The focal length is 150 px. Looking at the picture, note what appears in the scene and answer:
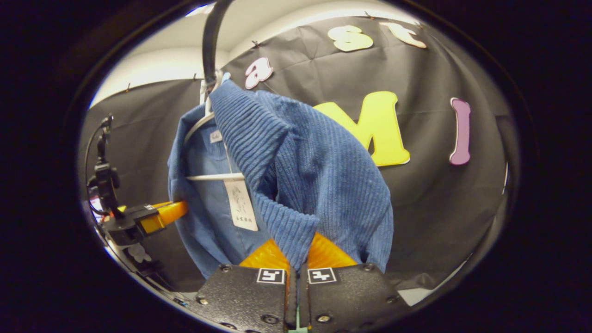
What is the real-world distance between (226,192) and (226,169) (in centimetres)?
3.6

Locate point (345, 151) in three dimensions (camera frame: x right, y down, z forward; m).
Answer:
(0.038, -0.016, 0.111)

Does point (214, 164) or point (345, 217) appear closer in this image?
point (345, 217)

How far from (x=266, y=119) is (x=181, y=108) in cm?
116.1

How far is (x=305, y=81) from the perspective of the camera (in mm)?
552

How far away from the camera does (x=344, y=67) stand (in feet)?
1.479

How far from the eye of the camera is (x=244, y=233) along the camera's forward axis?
17.6 centimetres

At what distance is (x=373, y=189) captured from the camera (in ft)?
0.352

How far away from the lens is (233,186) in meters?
0.171

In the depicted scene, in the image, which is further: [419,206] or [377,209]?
[419,206]

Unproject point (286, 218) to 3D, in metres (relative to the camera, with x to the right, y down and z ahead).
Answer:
(-0.008, 0.039, 0.099)

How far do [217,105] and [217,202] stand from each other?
0.493 feet

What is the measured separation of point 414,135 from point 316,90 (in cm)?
43.5

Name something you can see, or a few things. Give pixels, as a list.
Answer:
- hanger [215,176]

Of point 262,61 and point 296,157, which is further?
point 262,61

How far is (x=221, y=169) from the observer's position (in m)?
0.181

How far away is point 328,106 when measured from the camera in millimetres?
517

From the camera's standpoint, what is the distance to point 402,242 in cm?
46.1
